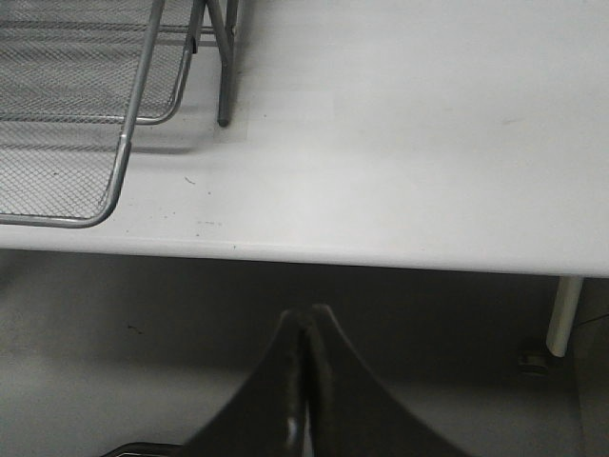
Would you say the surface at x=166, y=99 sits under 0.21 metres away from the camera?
No

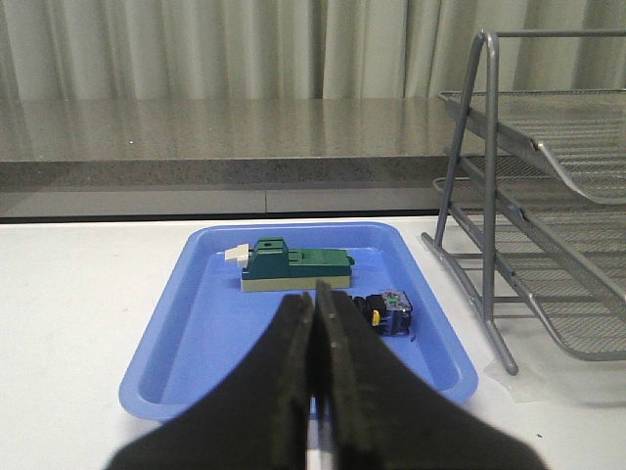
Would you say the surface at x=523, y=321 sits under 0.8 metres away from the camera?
Yes

